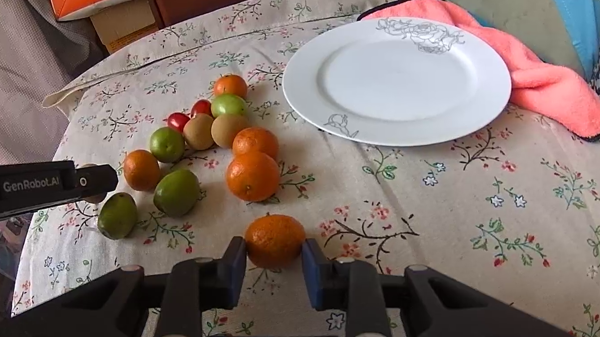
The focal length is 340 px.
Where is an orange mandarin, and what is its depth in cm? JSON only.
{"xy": [274, 239], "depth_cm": 13.8}
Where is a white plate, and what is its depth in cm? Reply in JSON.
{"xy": [395, 85], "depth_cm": 26.7}
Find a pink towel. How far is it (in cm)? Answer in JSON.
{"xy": [546, 75], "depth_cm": 20.4}
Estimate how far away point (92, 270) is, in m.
0.21
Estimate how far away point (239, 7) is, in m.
0.42
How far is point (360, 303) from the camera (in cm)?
7.3
